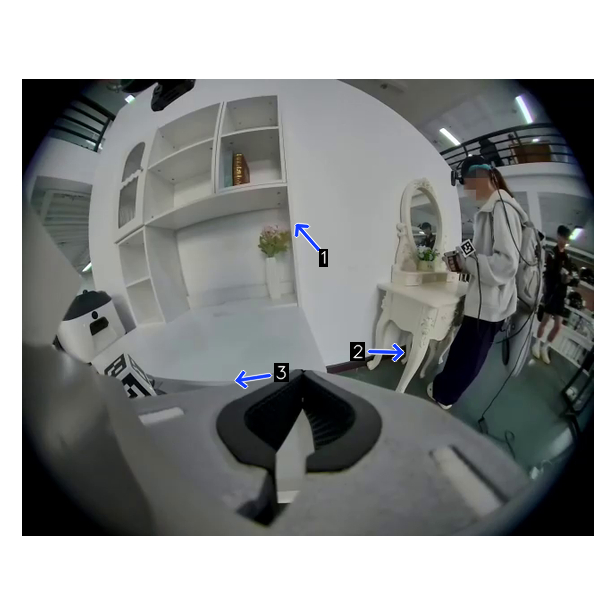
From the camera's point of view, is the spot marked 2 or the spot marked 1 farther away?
the spot marked 2
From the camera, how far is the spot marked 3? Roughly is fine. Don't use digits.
twenty-three centimetres
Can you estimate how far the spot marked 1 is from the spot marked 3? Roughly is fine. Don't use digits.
seventy-seven centimetres
